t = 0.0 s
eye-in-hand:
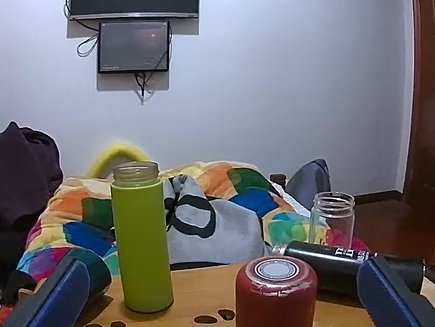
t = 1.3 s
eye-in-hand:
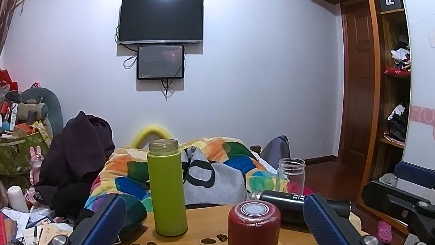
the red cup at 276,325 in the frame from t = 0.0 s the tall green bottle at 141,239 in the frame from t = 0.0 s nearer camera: The red cup.
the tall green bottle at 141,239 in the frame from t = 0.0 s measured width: 2.4 inches.
